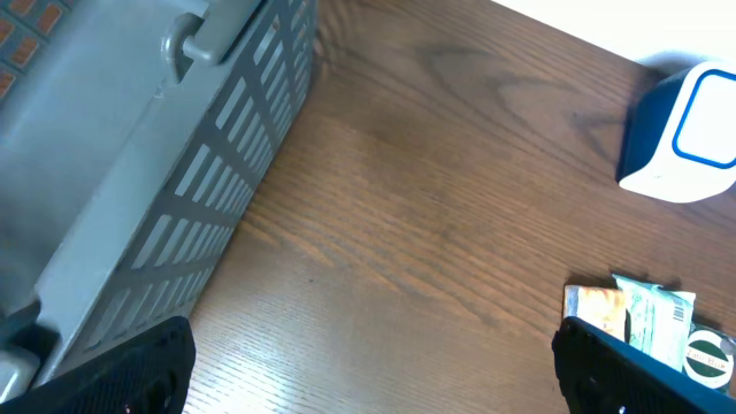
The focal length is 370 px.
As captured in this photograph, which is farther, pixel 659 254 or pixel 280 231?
pixel 659 254

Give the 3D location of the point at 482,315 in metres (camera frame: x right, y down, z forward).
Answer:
(0.114, 0.111, 0.384)

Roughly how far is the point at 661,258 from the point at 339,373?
0.37 metres

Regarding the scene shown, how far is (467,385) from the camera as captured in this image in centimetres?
37.3

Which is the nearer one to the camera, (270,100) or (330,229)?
(270,100)

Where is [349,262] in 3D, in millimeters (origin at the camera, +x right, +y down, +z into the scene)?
(-23, 55, 379)

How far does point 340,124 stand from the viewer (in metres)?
0.40

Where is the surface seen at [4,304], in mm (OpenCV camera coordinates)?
(-317, 83, 319)

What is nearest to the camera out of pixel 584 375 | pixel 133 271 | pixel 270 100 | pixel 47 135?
pixel 584 375

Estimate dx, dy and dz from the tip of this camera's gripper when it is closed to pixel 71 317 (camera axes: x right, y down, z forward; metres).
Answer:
(-0.100, 0.003, 0.029)

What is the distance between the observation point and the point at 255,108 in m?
0.22

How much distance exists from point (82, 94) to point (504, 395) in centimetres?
50.4

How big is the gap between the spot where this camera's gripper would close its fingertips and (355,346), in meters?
0.29

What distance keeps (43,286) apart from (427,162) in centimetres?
33.4

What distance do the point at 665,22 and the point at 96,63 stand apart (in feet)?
1.87

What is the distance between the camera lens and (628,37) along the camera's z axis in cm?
41.4

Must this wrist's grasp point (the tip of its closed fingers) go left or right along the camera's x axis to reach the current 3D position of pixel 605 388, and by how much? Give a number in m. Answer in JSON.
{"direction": "right", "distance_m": 0.047}

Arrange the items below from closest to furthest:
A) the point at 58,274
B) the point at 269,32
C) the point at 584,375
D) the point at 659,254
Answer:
the point at 584,375 < the point at 58,274 < the point at 269,32 < the point at 659,254

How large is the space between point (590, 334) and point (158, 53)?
42.5 centimetres

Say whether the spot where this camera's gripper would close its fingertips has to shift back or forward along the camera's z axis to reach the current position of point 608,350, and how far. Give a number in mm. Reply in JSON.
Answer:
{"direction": "back", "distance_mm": 22}

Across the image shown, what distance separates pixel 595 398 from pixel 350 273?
1.016ft

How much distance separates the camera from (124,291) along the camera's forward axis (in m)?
0.16

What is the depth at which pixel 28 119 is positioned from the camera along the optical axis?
335mm

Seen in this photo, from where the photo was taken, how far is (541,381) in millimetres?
380

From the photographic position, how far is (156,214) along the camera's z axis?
152 millimetres

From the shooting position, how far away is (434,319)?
14.92 inches
